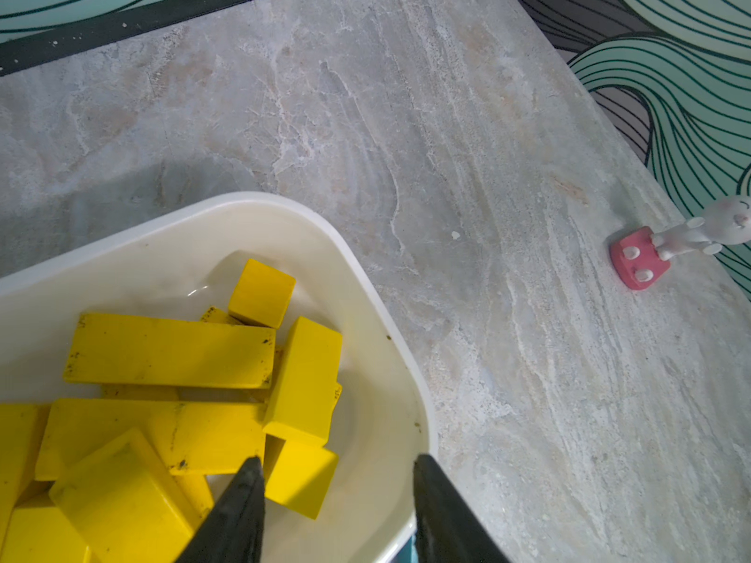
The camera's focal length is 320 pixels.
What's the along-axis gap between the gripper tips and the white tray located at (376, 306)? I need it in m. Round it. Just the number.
0.07
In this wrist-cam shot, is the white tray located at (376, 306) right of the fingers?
Yep.
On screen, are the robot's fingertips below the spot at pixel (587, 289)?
Yep.
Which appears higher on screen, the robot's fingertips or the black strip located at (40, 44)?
The black strip located at (40, 44).
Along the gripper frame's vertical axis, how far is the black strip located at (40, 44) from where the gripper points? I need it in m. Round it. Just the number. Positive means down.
-0.13
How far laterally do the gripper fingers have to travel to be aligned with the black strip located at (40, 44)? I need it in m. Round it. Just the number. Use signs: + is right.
-0.20
